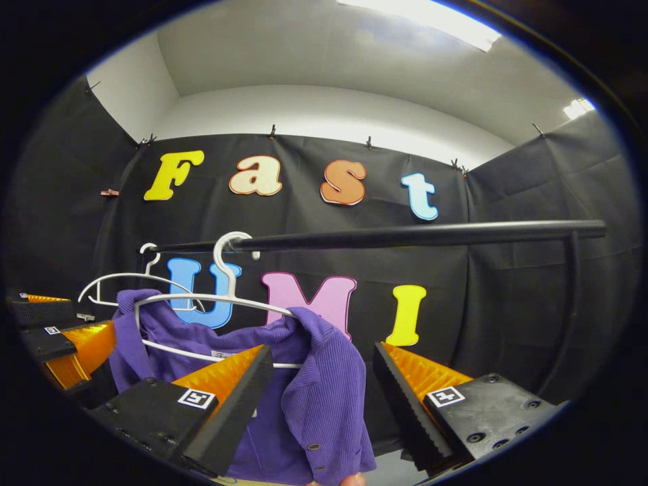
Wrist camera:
Q: distance between the rail at pixel [394, 237] and the spot at pixel [275, 99] in millimetres? Reply in plain English. ~1598 millimeters
How far away from the viewer does the spot at pixel [395, 254] sit in millimetres? Reply in plain English. About 877 millimeters.
which one closer to camera, the spot at pixel [360, 302] or the rail at pixel [394, 237]? Reply in plain English. The rail at pixel [394, 237] is closer.
What distance separates the spot at pixel [193, 214] from the spot at pixel [419, 301] in millimetres? Reply in plain English. ~1061 millimeters
What is the depth value of the spot at pixel [193, 214] in millimetres? Reply in plain English. Roughly 808 millimeters.
What's the camera's distance to the spot at pixel [255, 166] in millimetres? Reply in plain English. About 926 millimeters.
